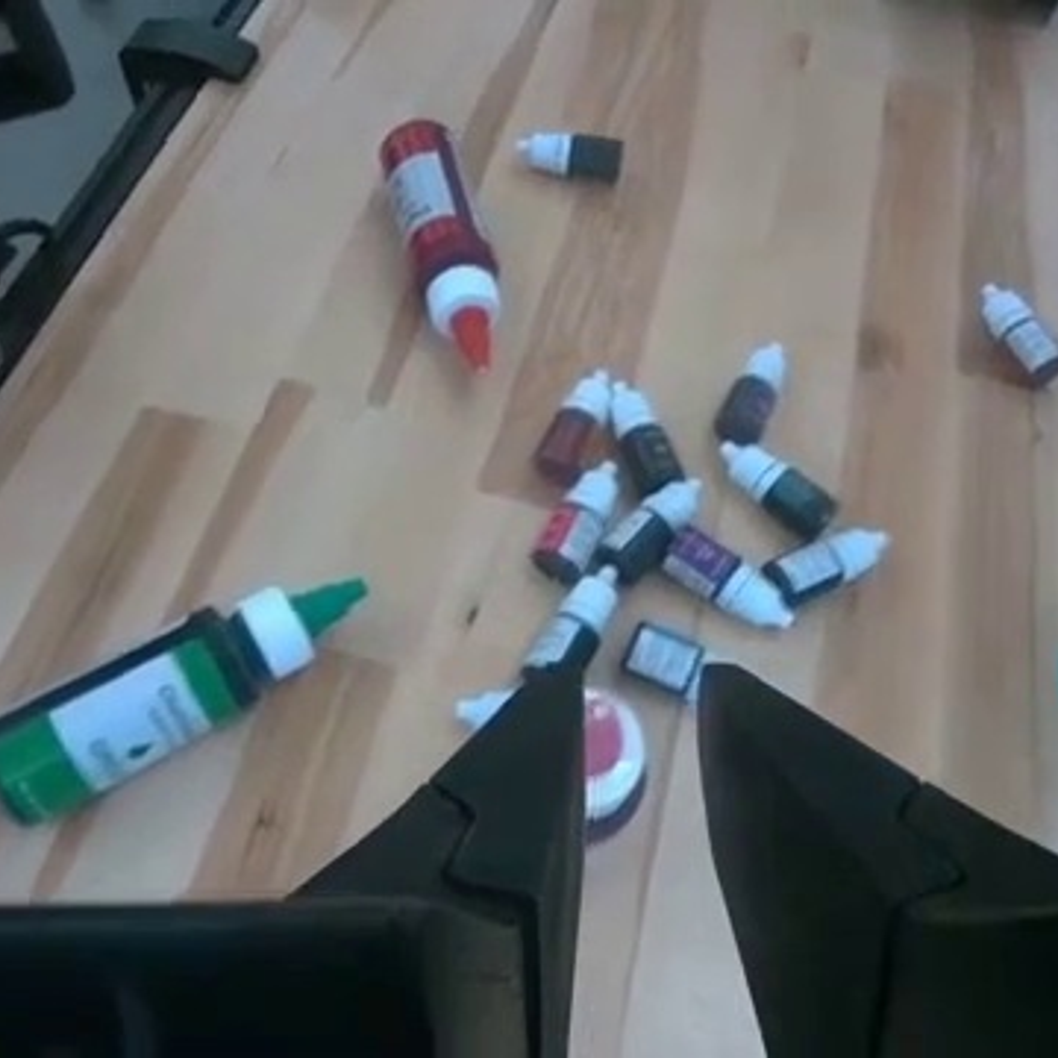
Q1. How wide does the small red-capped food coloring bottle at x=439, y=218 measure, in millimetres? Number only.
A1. 32

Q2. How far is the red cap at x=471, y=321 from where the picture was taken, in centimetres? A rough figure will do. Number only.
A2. 36

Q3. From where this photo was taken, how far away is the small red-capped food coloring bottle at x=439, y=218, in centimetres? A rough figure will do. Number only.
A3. 37

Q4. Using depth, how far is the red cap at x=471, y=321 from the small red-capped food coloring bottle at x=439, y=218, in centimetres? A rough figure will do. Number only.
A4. 5

